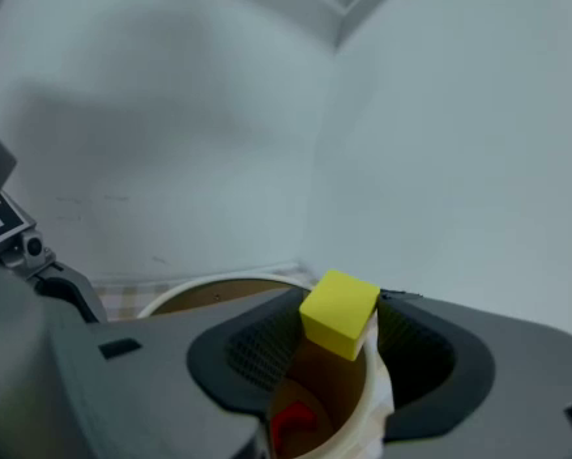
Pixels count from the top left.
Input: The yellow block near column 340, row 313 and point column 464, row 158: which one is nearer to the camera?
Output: yellow block near column 340, row 313
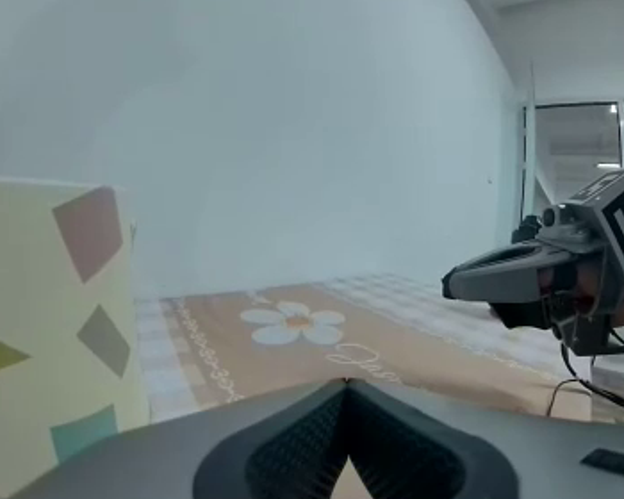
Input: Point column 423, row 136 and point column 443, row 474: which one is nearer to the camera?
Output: point column 443, row 474
